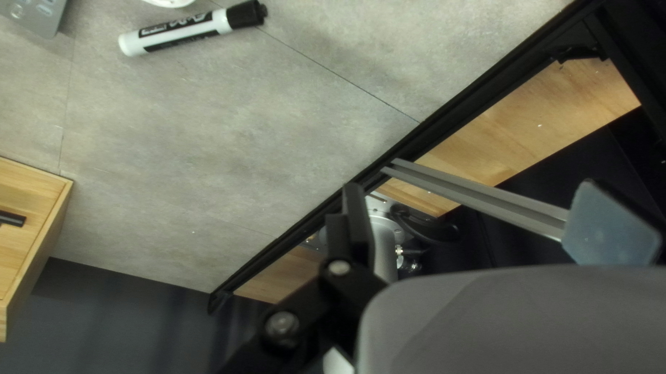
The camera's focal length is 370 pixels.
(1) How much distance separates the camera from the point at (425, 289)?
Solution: ~7.9 cm
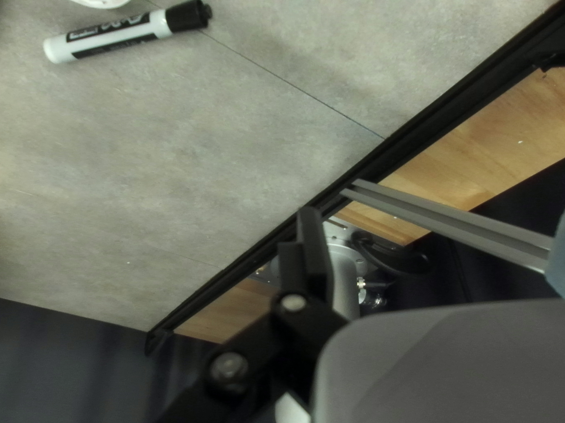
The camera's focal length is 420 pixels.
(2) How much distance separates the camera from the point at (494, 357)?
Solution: ~7.1 cm
